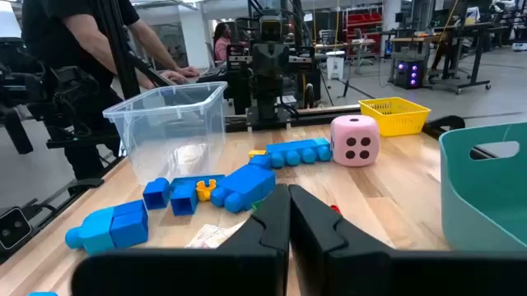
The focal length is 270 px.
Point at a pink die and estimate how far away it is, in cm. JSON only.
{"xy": [356, 136], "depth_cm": 47.5}
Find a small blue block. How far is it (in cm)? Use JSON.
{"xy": [128, 230], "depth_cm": 34.5}
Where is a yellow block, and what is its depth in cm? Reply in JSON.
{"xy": [203, 190], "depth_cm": 43.2}
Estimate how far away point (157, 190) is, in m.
0.426
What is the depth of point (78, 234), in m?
0.340
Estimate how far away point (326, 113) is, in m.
0.809
